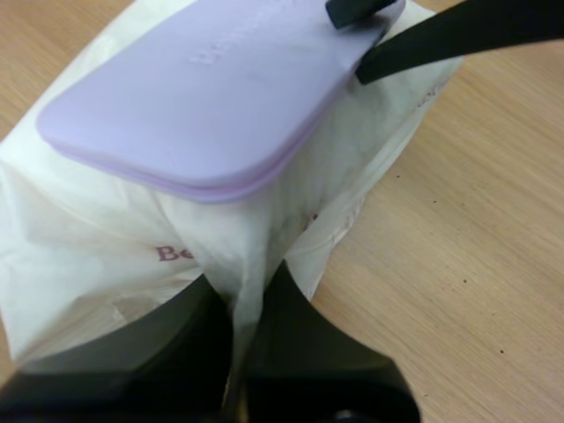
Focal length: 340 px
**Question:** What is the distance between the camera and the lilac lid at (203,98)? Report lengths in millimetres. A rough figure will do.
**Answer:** The depth is 81 mm.

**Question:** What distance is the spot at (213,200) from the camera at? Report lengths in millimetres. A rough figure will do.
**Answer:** It's roughly 77 mm from the lens.

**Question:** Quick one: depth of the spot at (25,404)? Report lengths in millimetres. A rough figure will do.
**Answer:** Looks like 41 mm.

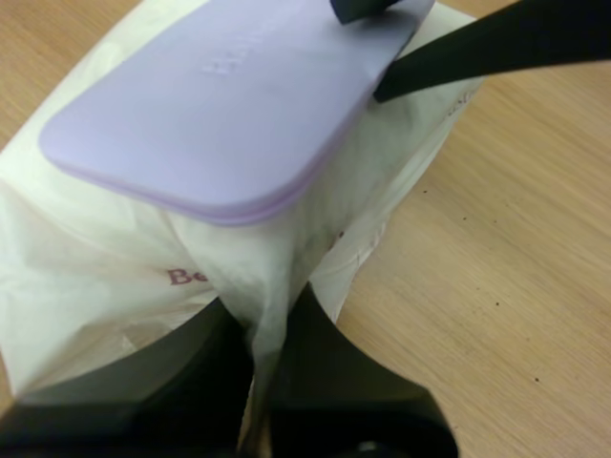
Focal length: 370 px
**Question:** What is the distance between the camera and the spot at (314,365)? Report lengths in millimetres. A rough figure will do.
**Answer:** The depth is 71 mm.

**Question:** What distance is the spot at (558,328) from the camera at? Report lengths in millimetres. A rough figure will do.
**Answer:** It's roughly 167 mm from the lens.

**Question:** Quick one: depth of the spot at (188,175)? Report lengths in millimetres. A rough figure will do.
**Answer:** Looks like 72 mm.

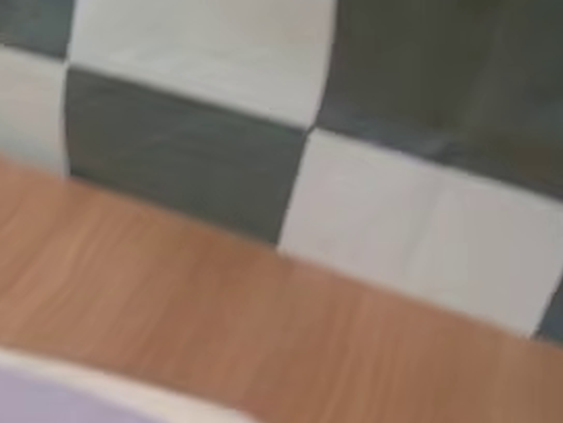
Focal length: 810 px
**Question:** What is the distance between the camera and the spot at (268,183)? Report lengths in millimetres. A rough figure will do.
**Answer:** The depth is 497 mm.

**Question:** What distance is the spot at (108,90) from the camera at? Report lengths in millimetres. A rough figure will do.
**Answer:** It's roughly 497 mm from the lens.

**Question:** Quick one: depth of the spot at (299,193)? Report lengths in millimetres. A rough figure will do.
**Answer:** Looks like 495 mm.

